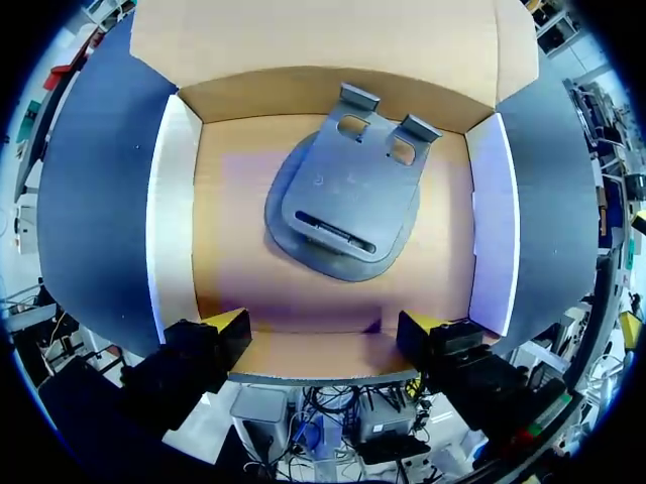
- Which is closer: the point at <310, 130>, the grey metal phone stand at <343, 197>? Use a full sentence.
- Measured from the camera, the closer of the point at <310, 130> and the grey metal phone stand at <343, 197> is the grey metal phone stand at <343, 197>.
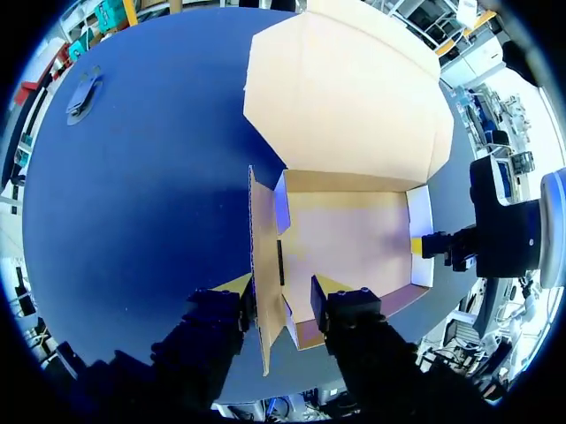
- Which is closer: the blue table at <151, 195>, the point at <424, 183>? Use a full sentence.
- Measured from the camera, the closer of the blue table at <151, 195> and the point at <424, 183> is the blue table at <151, 195>.
